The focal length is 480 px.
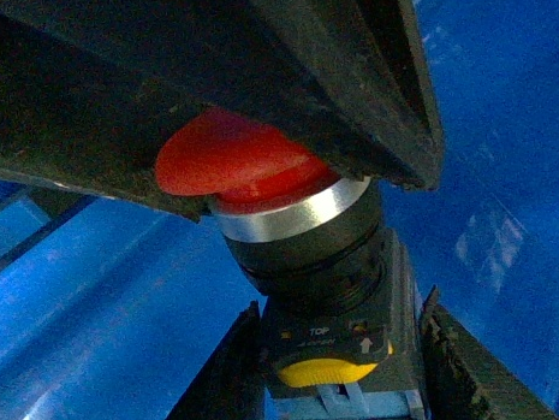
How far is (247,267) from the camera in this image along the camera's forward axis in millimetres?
80

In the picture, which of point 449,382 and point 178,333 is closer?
point 449,382

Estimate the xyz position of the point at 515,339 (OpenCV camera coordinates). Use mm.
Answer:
(206, 114, 405)

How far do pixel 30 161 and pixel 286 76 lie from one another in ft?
0.133

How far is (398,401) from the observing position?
0.269 feet

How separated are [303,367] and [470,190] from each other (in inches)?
16.47

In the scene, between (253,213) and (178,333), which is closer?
(253,213)

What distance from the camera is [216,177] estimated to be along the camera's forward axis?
0.066 metres

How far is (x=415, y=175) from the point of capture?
0.218ft

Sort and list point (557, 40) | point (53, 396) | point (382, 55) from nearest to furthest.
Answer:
1. point (382, 55)
2. point (53, 396)
3. point (557, 40)

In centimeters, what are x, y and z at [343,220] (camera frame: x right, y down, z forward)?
(1.0, 0.2, 7.2)

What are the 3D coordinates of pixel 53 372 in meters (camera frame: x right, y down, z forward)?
(-0.115, 0.083, 0.246)

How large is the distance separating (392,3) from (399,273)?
4.6 centimetres

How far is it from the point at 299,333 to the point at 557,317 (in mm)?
452

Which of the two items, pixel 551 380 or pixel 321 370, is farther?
pixel 551 380

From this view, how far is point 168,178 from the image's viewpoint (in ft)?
0.230

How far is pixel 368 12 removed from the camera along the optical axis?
6.5 cm

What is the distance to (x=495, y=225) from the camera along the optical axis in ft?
1.483

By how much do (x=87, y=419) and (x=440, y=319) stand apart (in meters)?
0.222

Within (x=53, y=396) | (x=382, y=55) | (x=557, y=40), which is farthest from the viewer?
(x=557, y=40)

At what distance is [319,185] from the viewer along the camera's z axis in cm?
7.0

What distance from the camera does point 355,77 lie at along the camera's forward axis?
0.056m

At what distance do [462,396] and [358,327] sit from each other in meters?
0.019
